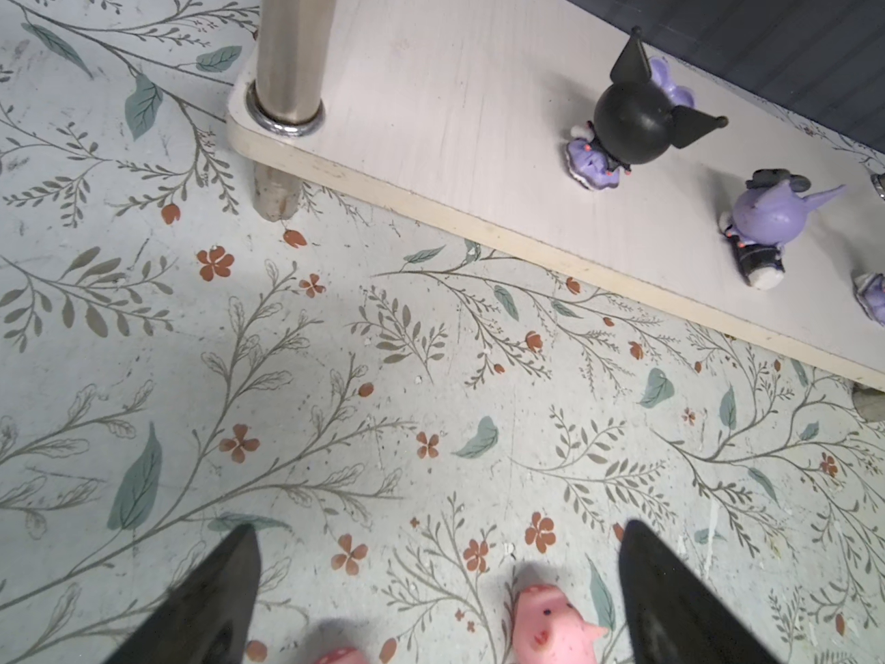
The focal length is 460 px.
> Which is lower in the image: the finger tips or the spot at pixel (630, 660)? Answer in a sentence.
The spot at pixel (630, 660) is lower in the image.
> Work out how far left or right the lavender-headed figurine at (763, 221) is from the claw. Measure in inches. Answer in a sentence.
Measured sideways from the fingers, the position of the lavender-headed figurine at (763, 221) is 6.9 in to the right.
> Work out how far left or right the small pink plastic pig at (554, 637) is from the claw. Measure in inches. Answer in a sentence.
Measured sideways from the fingers, the position of the small pink plastic pig at (554, 637) is 1.8 in to the right.
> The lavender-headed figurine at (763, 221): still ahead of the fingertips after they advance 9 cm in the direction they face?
Yes.
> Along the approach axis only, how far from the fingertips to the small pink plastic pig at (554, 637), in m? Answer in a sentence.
Along the gripper's pointing direction, the small pink plastic pig at (554, 637) lies ahead of the fingertips by 0.043 m.
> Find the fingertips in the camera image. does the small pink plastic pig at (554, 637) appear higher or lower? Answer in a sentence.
The small pink plastic pig at (554, 637) is lower in the camera image.
